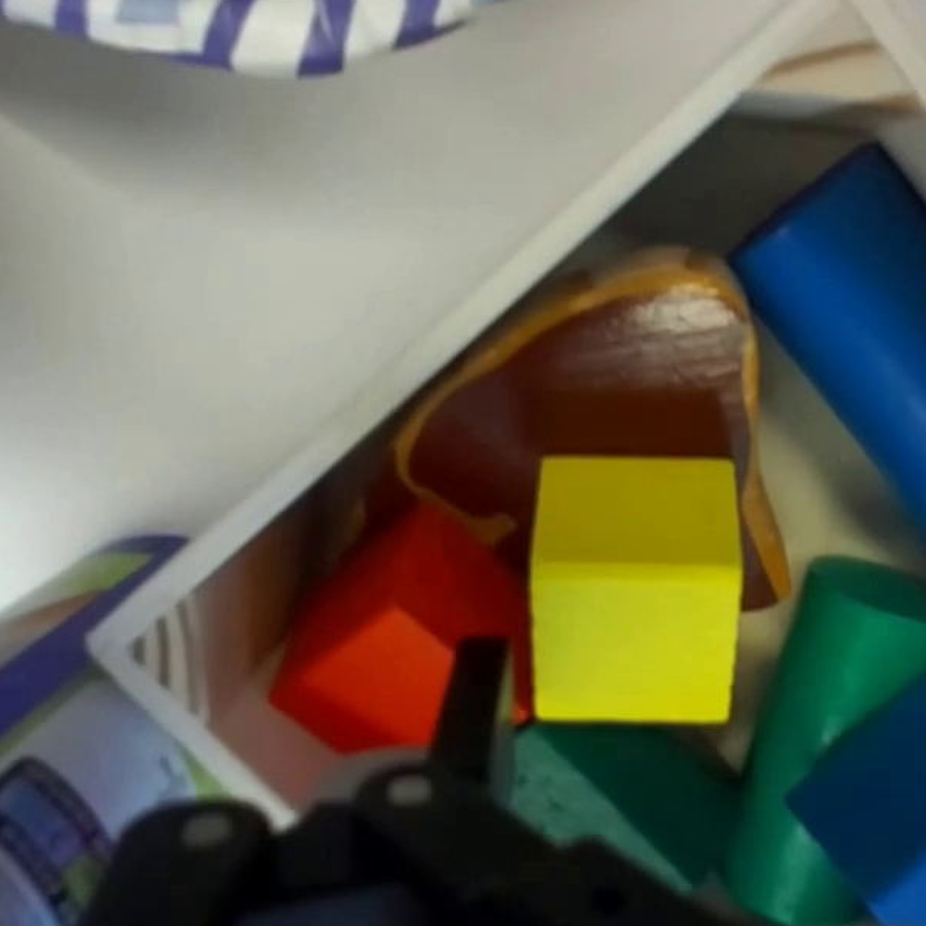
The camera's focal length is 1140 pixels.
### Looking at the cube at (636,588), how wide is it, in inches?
about 1.2in

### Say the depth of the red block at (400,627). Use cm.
about 17.0cm

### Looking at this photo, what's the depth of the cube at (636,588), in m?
about 0.161m

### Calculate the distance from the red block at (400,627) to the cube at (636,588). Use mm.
about 37mm

